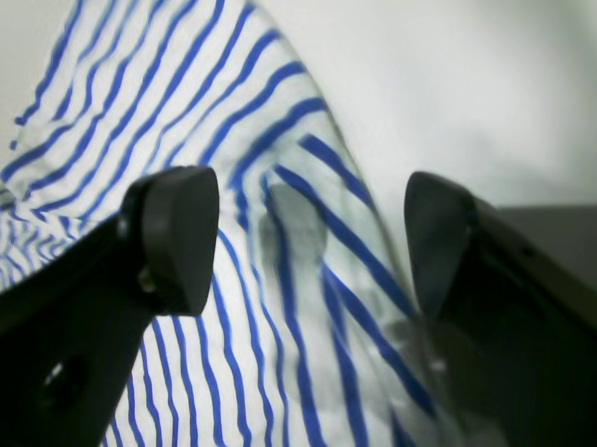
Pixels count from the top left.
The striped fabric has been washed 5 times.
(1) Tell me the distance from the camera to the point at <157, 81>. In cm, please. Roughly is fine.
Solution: 20
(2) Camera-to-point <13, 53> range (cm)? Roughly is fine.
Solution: 26
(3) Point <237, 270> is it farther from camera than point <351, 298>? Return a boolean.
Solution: True
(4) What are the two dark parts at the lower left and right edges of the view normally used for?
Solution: Gripping and holding objects
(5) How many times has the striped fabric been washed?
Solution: 5 times
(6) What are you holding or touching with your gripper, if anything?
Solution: Your gripper fingers are open on either side of a ridge of striped fabric, and it isn't clear whether they are touching it.
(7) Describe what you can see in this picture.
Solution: A close-up shows a piece of white fabric with blue stripes, folded and creased on a pale surface, with two dark gripper fingers in front of it.
